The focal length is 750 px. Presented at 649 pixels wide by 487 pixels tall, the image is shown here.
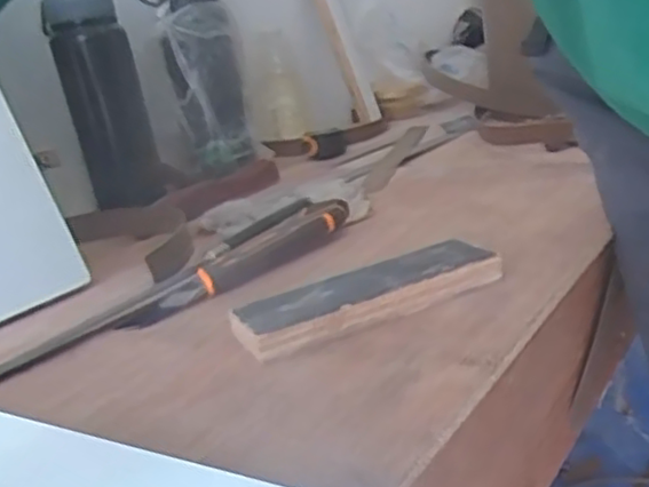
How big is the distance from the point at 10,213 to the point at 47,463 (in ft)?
0.908

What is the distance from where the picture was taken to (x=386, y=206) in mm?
729

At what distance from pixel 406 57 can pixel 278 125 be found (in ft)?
1.038

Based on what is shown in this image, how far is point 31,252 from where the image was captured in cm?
60.6

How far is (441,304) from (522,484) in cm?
13.7

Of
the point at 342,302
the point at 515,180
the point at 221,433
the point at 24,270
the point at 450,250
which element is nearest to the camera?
the point at 221,433

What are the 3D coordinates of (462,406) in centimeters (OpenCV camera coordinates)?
(7.0, 8.2, 36.4)

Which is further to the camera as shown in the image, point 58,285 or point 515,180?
point 515,180

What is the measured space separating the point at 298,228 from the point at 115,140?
0.978 feet

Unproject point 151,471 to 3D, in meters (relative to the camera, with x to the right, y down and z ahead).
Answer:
(-0.078, 0.105, 0.344)

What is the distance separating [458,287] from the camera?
0.487 m

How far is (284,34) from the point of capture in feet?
3.715

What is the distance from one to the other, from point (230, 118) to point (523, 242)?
0.496 metres

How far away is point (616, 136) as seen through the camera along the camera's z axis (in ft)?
1.661

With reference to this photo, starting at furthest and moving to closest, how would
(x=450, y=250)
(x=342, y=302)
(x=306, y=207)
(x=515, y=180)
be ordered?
(x=515, y=180)
(x=306, y=207)
(x=450, y=250)
(x=342, y=302)

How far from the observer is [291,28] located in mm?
1165

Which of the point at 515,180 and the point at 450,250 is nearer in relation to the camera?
the point at 450,250

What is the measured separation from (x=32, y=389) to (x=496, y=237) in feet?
1.143

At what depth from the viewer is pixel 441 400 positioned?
36.9 cm

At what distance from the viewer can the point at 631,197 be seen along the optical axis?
0.522m

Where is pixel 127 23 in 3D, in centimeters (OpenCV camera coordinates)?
(-20.5, -23.1, 85.1)

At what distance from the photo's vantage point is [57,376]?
0.488m

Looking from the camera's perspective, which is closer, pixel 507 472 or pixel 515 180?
pixel 507 472
